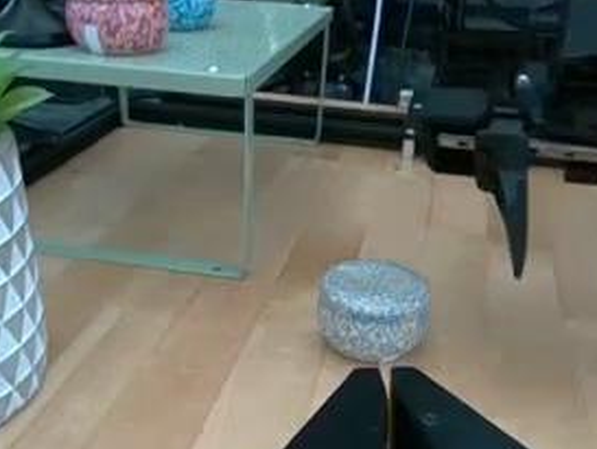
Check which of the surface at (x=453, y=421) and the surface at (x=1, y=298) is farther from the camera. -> The surface at (x=1, y=298)
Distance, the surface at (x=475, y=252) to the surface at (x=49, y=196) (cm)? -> 34.3 cm
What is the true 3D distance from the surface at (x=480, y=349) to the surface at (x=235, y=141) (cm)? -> 40.2 cm
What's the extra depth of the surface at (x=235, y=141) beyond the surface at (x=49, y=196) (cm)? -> 14.6 cm
